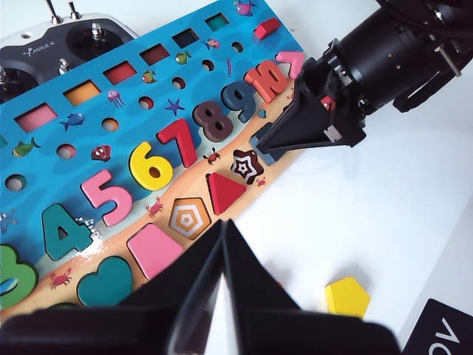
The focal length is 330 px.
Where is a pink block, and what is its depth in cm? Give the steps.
Pixel: (154, 248)
Opposite edges: (136, 262), (168, 236)
Apparent size = sqrt((168 - 136)^2 + (262 - 236)^2) = 41 px
Actual size: about 3.2 cm
Distance = focal length * actual size / apparent size = 330 * 3.2 / 41 = 25.8 cm
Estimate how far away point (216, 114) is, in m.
0.33
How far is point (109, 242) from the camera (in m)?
0.26
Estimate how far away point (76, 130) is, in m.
0.28
